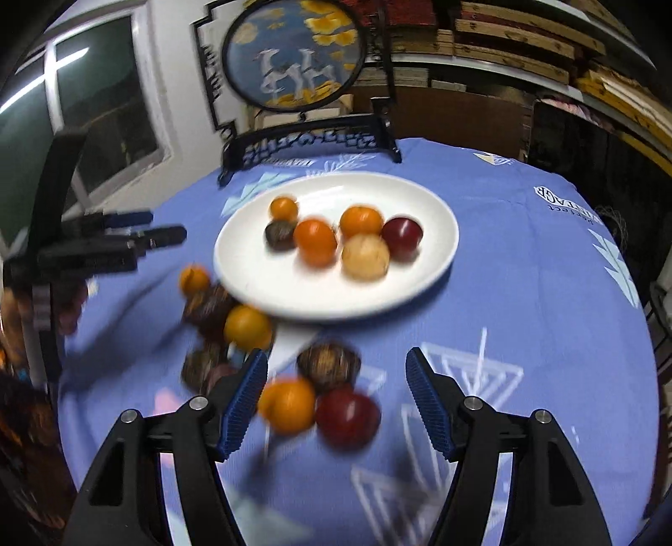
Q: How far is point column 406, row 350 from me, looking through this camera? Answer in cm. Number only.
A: 18.5
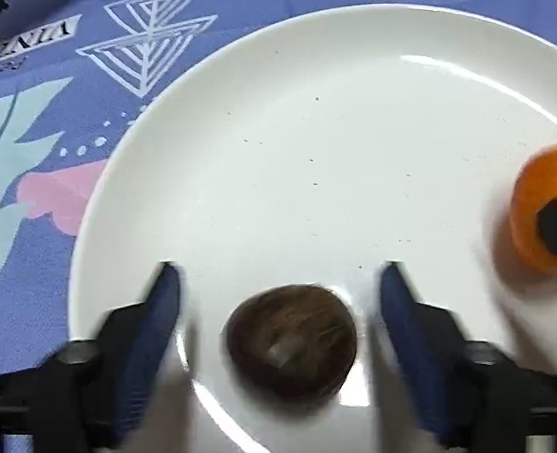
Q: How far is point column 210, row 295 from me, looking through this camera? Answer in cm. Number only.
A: 15.5
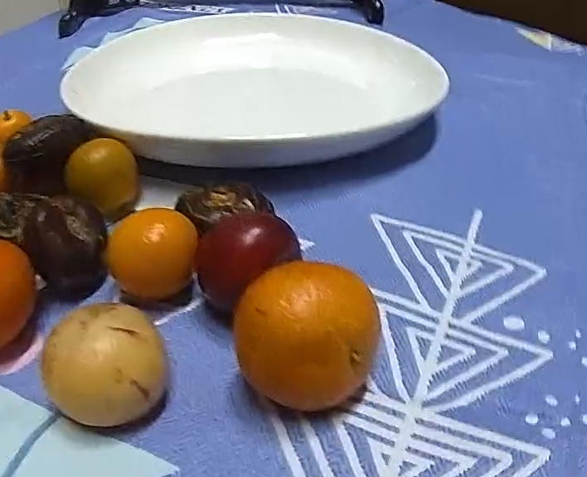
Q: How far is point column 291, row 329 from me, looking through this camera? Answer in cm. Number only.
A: 13.8
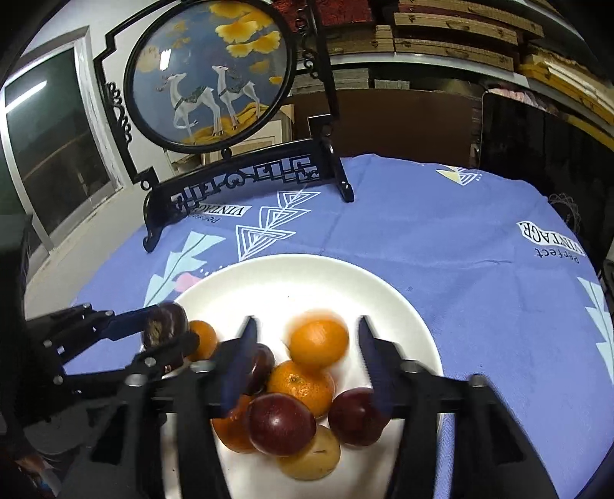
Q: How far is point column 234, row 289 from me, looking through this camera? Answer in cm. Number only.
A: 23.4
